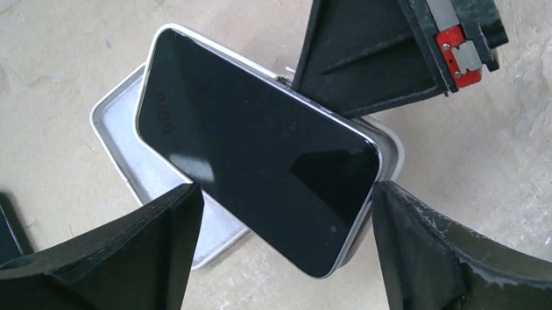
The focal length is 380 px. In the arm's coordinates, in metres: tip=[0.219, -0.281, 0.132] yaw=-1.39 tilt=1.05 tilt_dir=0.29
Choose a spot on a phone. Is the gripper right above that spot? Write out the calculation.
Phone: at (282, 159)
Spot straight below the gripper: (298, 191)
Offset right in the image ≈ -0.008 m
Offset up in the image ≈ 0.015 m
Image right, in the arm's axes = (cos(yaw), sin(yaw)) = (cos(-1.39), sin(-1.39)) = (0.180, -0.984)
Image up, in the arm's axes = (-sin(yaw), cos(yaw)) = (0.984, 0.180)
Move = offset right · image right + offset up · image up = -0.008 · (0.180, -0.984) + 0.015 · (0.984, 0.180) = (0.013, 0.011) m
Target = tip + move = (0.219, -0.281) + (0.013, 0.011) = (0.232, -0.270) m
Length of the move = √(0.013² + 0.011²) = 0.017 m
Lined up (within 0.02 m)? 0.017 < 0.02, so yes
